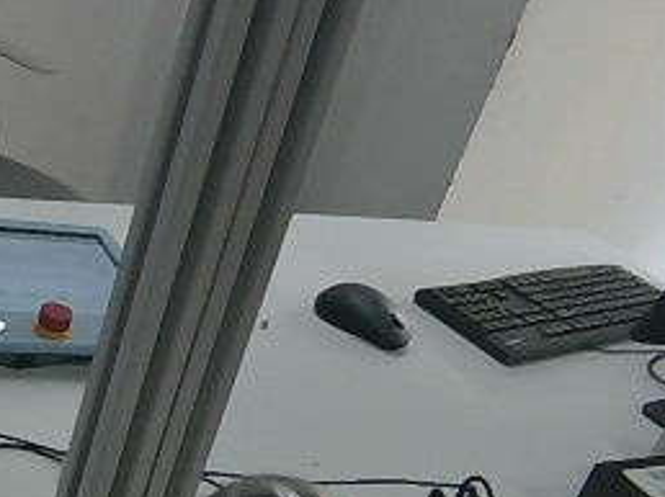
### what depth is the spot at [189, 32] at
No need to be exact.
approx. 45cm

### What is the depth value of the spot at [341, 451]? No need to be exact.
approx. 88cm

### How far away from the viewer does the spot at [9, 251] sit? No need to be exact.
approx. 95cm

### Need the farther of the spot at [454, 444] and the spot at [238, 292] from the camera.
the spot at [454, 444]

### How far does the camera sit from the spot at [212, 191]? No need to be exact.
approx. 46cm

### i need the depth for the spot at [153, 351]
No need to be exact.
approx. 49cm

